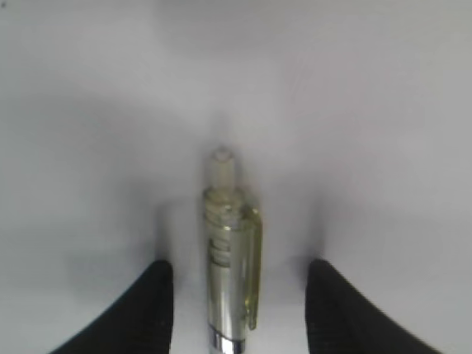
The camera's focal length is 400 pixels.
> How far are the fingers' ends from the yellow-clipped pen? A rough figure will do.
2 centimeters
